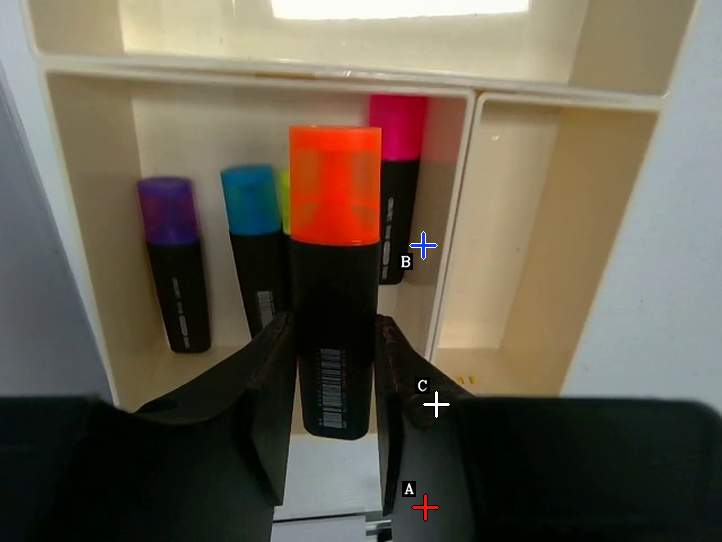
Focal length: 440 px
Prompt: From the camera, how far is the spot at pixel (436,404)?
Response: approx. 75 mm

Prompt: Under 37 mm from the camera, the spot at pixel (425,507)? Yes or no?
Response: no

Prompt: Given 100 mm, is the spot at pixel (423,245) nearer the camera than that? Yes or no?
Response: no

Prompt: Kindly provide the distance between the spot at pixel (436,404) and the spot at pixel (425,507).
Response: approx. 22 mm

